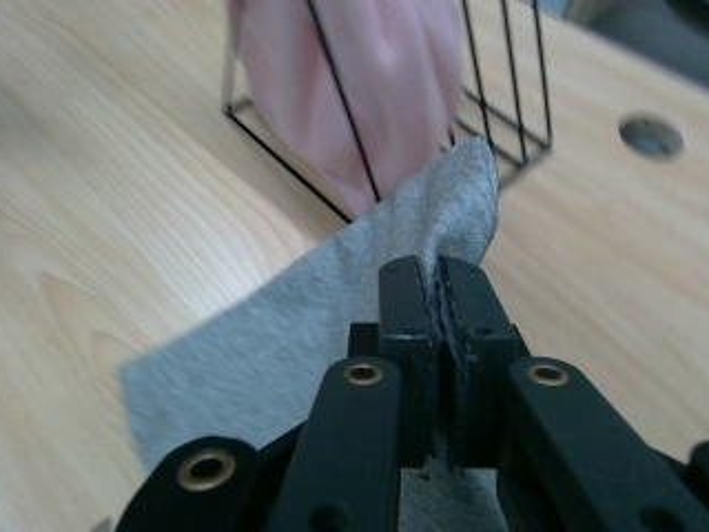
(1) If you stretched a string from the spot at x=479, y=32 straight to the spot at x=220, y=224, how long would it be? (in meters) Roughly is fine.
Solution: roughly 0.30 meters
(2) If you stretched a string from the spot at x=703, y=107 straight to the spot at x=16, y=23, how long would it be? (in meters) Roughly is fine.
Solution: roughly 0.59 meters
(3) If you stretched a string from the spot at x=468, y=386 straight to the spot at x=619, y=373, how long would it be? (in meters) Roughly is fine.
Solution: roughly 0.23 meters
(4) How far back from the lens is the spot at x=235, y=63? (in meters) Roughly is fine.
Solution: roughly 0.41 meters
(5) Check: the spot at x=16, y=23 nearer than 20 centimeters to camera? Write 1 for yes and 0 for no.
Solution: 0
